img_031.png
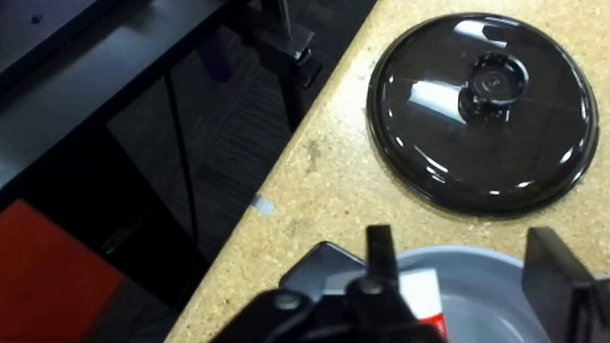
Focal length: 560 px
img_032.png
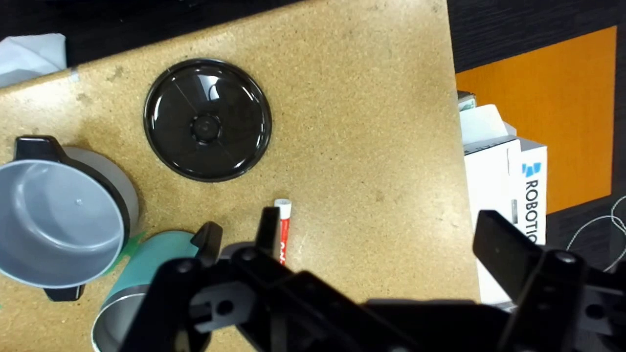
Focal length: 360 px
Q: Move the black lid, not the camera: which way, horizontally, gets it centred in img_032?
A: right
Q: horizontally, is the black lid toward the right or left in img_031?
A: right
